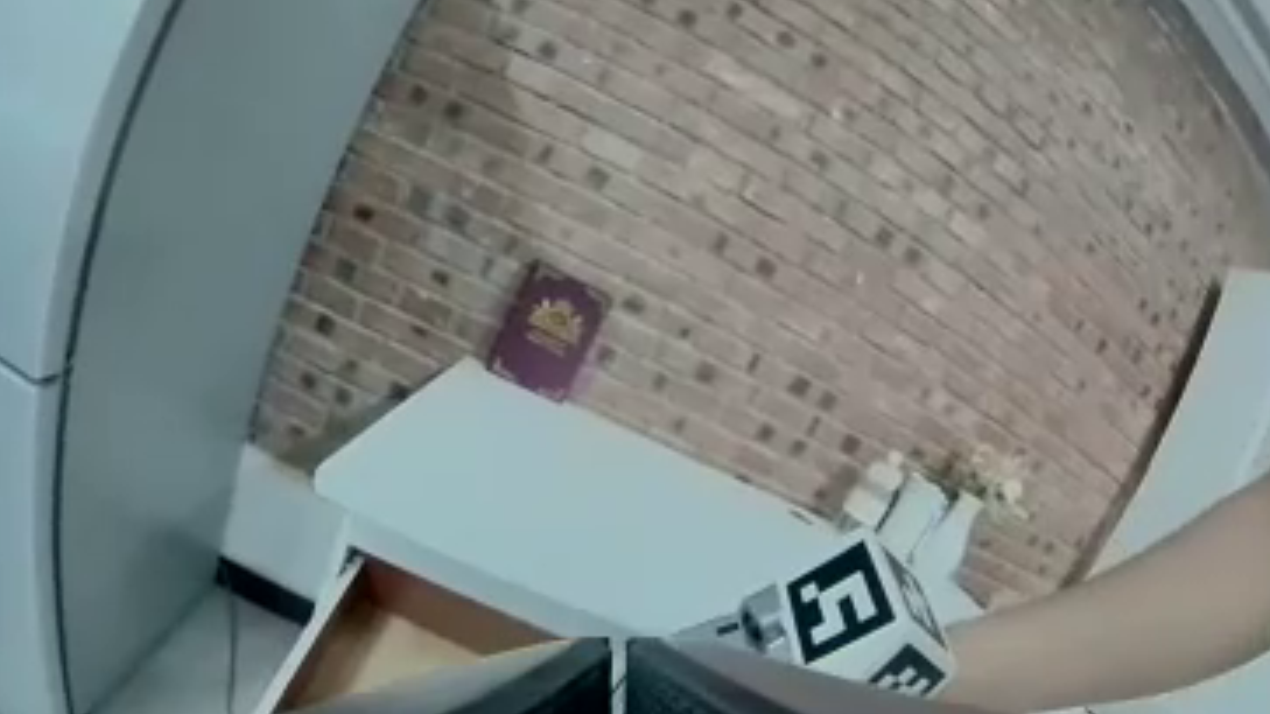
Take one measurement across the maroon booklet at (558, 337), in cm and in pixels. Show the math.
Real span ≈ 16.8 cm
Edges: (506, 311), (590, 354)
Span in pixels = √((590 - 506)² + (354 - 311)²) = 94 px
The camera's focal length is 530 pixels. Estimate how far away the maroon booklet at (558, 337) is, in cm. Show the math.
Depth = focal length × real span / span in pixels = 530 × 16.8 / 94 = 94.7 cm
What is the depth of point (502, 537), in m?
0.485
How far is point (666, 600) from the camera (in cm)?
51.9
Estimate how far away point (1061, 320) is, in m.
1.030
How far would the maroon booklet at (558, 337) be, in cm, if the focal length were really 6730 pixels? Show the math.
Depth = focal length × real span / span in pixels = 6730 × 16.8 / 94 = 1202.8 cm
